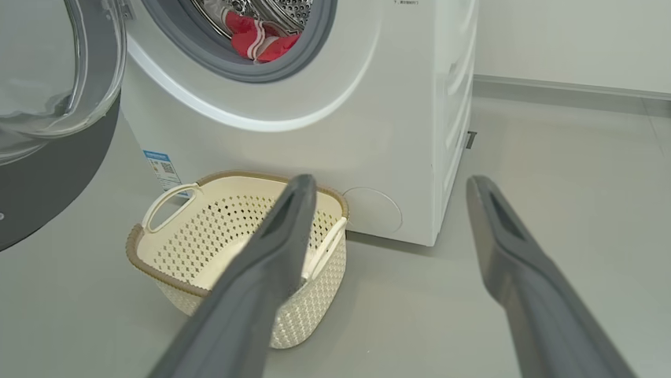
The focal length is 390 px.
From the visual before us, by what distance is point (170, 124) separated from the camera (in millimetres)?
713

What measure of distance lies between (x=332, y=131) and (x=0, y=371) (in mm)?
609

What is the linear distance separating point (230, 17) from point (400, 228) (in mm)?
447

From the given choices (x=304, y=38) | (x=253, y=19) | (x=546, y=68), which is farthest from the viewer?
(x=546, y=68)

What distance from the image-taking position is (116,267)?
761mm

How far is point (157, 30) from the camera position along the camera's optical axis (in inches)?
24.55

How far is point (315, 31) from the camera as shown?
1.676ft

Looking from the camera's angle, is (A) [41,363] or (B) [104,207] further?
(B) [104,207]

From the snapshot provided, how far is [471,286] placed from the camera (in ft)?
2.059

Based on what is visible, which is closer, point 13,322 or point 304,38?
point 304,38

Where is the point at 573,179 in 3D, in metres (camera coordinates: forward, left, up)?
(0.804, -0.520, 0.020)

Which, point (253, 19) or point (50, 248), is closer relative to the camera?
point (253, 19)

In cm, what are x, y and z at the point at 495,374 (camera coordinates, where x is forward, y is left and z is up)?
(51.2, -21.6, -25.1)

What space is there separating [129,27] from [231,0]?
16.5 centimetres

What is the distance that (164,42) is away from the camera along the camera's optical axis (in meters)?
0.632

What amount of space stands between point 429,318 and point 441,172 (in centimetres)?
22.8

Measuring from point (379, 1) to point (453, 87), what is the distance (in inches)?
9.57

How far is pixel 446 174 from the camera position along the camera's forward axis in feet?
2.226

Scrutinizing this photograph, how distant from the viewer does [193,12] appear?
64.5 cm

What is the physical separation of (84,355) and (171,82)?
44.1 centimetres

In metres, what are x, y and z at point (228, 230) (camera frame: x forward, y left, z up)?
(0.728, 0.189, -0.074)

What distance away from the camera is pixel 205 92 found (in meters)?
0.659

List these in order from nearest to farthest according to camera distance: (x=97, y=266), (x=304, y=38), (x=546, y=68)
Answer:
1. (x=304, y=38)
2. (x=97, y=266)
3. (x=546, y=68)
